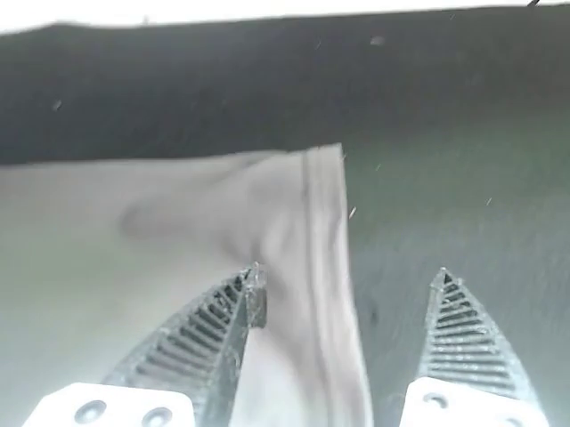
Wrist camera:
Operator: Estimate depth: pixel x=383, y=264. Give it in millimeters.
Robot: approx. 225 millimeters
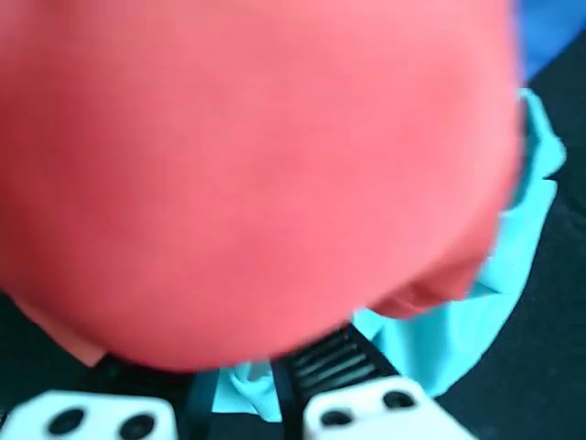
Operator: Estimate depth: pixel x=519, y=307. Give it in millimeters.
Robot: approx. 207 millimeters
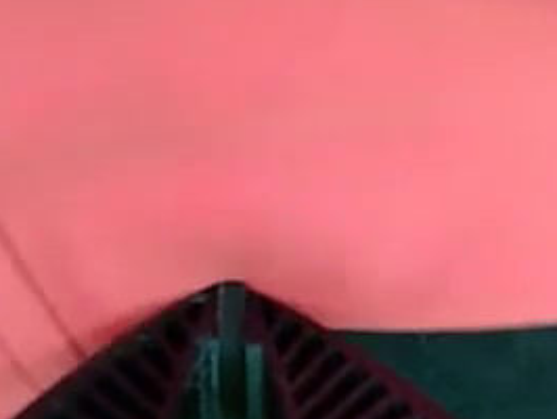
Operator: Estimate depth: the red shirt at x=409, y=5. Give it in millimeters.
Robot: approx. 104 millimeters
